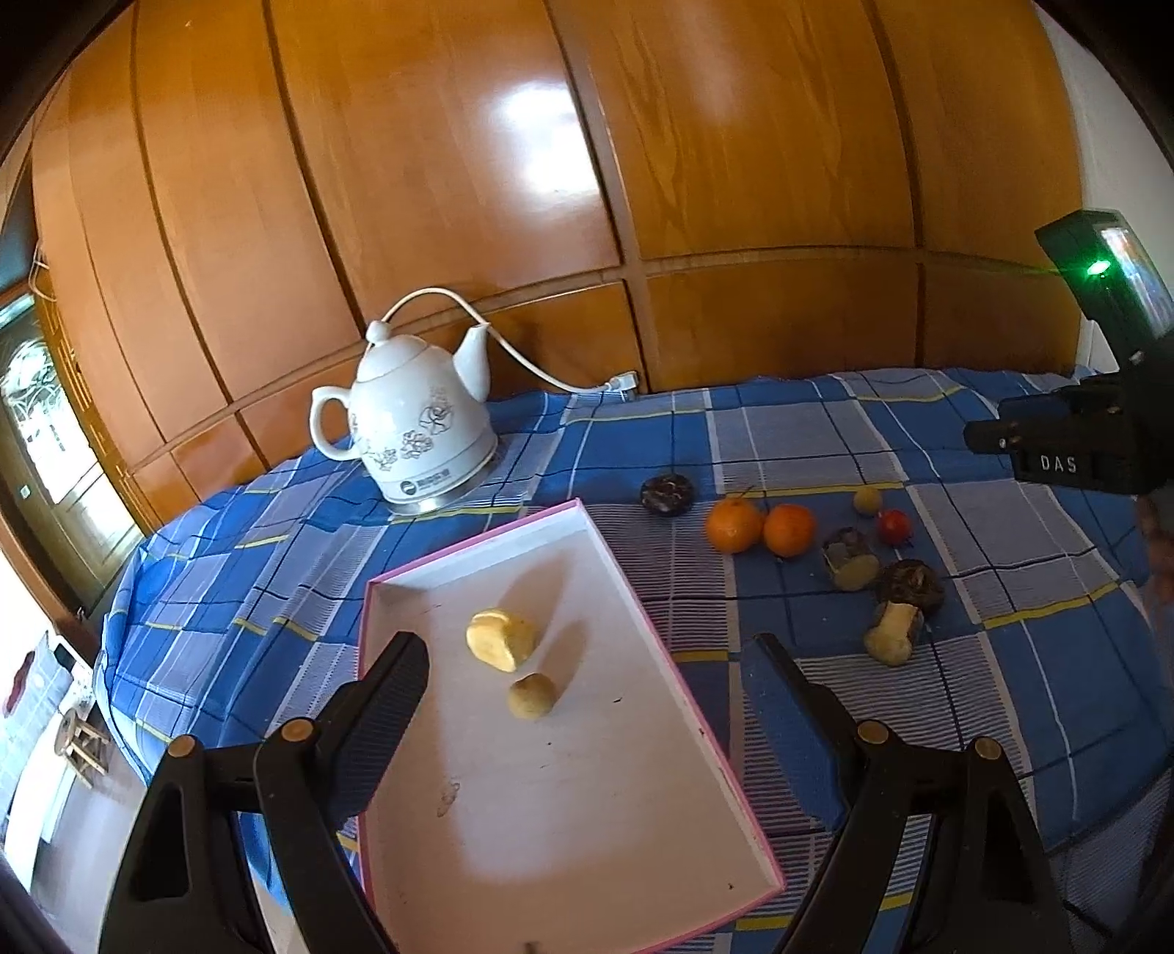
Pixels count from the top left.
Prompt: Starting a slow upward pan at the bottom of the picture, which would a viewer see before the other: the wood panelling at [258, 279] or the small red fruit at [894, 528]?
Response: the small red fruit

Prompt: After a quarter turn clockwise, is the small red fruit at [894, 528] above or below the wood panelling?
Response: below

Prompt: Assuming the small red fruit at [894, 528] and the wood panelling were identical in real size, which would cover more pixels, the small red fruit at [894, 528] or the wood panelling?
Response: the small red fruit

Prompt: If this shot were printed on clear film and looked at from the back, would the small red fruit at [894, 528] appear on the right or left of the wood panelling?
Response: left

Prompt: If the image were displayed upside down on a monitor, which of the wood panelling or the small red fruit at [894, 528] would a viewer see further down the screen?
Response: the wood panelling

